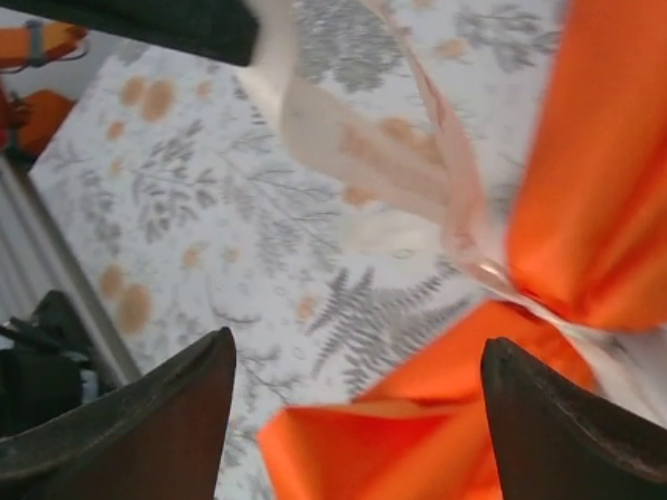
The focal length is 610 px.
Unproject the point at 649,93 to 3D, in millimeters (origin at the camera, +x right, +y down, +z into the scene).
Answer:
(124, -61, 235)

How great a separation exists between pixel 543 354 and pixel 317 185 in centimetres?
20.5

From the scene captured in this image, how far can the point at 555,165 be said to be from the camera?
255 mm

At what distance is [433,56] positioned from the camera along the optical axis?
39.0cm

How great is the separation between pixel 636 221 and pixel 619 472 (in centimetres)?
19.8

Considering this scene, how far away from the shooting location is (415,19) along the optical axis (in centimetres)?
40.6

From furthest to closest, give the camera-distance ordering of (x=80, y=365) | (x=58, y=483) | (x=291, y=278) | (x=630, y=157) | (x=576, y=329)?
(x=80, y=365) → (x=291, y=278) → (x=576, y=329) → (x=630, y=157) → (x=58, y=483)

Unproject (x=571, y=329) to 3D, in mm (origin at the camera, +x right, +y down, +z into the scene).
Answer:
(104, 35, 260)

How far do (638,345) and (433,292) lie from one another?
112 millimetres

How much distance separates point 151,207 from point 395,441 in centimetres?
32.0

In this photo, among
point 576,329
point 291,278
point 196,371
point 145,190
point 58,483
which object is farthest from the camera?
point 145,190

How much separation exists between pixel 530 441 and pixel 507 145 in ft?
0.873

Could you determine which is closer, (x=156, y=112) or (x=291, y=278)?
(x=291, y=278)

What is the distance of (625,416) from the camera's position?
9.1 centimetres

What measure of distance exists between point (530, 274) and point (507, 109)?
0.126 meters

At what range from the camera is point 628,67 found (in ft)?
0.790

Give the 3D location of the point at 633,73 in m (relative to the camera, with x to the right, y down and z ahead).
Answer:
(0.120, -0.071, 0.240)

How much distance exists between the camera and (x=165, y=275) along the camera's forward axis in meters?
0.475

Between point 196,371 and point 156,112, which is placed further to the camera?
point 156,112

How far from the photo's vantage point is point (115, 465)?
0.265 ft

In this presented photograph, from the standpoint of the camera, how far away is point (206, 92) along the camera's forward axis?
504 mm

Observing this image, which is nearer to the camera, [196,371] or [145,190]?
[196,371]

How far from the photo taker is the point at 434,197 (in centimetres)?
23.4
